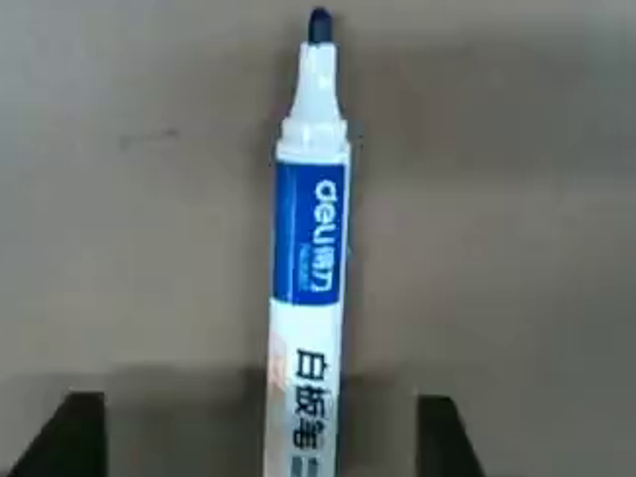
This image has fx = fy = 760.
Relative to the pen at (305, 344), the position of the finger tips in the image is lower.
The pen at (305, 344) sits 22 mm from the gripper's fingertips.
